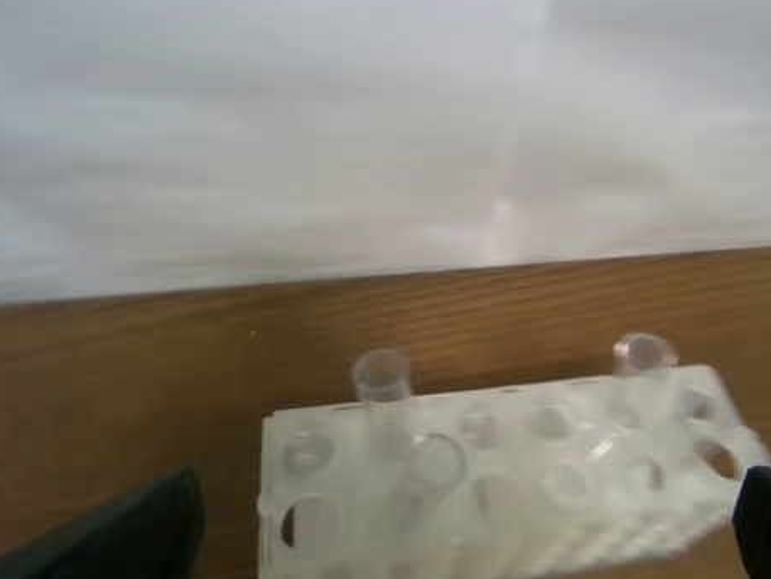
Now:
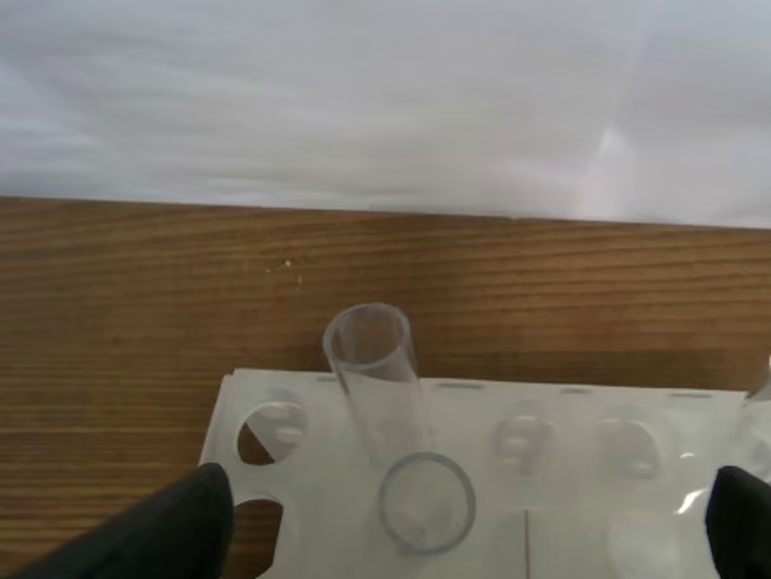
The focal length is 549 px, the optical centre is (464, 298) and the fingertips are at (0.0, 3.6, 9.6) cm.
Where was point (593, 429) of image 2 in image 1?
[523, 415]
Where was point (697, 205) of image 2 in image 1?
[571, 245]
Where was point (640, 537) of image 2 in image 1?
[563, 478]
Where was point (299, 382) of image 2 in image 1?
[320, 413]
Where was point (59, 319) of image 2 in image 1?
[50, 410]
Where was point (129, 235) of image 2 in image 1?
[99, 328]
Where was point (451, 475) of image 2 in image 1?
[450, 446]
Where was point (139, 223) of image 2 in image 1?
[106, 316]
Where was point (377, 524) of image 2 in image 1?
[394, 495]
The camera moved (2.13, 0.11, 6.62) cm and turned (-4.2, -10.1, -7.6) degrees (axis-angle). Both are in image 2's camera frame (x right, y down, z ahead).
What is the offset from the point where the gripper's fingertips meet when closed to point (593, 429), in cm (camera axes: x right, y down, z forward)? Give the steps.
Same point in image 1: (523, 415)
Lens distortion: small
Corrected for the turn = (523, 415) rotated by (4.2, 10.1, 7.6) degrees = (608, 390)
Disparity in y = 390 − 429 = -39 px
Pixels from centre = 390 − 298 = 92 px
Depth = (focal length × move down − pixels from centre × move ahead) / disparity = (549 × 0.11 − 92 × 6.62) / (-39) = (60.39 − 609.04) / (-39) = -548.65 / (-39) = 14.1 cm
Right of the camera = (x − centre x) × depth / focal length = (593 − 464) × 14.1 / 549 = 3.3 cm
Down from the camera = (y − centre y) × depth / focal length = (429 − 298) × 14.1 / 549 = 3.4 cm
From the fingertips = (right, down, depth) − fingertips = (3.3, 3.4, 14.1) − (0.0, 3.6, 9.6) = (3.3, -0.2, 4.5) cm
Between the fingers? no
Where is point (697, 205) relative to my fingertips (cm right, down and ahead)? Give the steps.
Same point in image 1: (571, 245)
Lens distortion: small, but the point shifts too little to triangulate reliably
Estimated depth ≈ 29.5 cm
Right of the camera = (x − centre x) × depth / focal length = (697 − 464) × 29.5 / 549 = 12.5 cm
Down from the camera = (y − centre y) × depth / focal length = (205 − 298) × 29.5 / 549 = -5.0 cm
From the fingertips = (right, down, depth) − fingertips = (12.5, -5.0, 29.5) − (0.0, 3.6, 9.6) = (12.5, -8.6, 19.9) cm
Between the fingers? no
